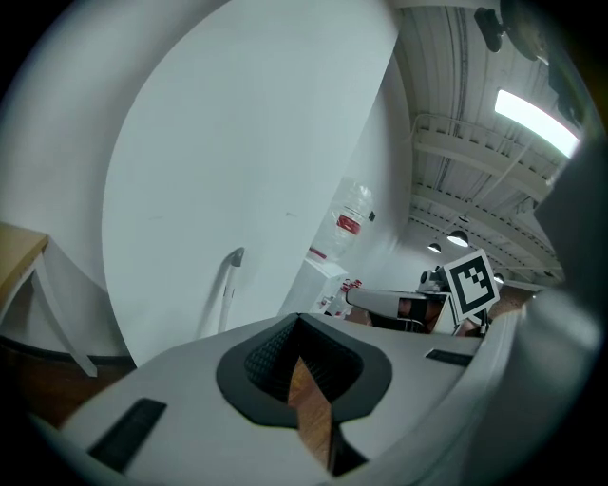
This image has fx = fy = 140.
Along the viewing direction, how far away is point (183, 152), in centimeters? around 15.7 cm
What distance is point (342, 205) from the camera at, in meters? around 0.667 m
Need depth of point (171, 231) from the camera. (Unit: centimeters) around 19.1 cm
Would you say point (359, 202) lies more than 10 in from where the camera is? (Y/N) Y
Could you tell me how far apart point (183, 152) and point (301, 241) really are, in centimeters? around 37.1 cm
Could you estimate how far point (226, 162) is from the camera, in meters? around 0.211 m
